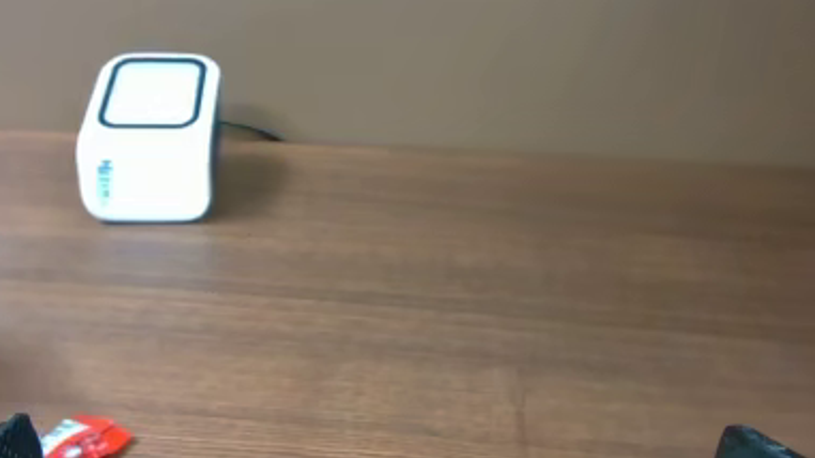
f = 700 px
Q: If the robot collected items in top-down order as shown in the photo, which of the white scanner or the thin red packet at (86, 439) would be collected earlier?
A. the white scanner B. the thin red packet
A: A. the white scanner
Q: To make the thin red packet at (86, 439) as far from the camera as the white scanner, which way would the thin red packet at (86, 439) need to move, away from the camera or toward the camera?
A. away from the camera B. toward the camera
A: A. away from the camera
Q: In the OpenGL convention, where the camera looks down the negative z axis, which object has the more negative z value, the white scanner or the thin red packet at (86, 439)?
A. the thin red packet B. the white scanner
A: B. the white scanner
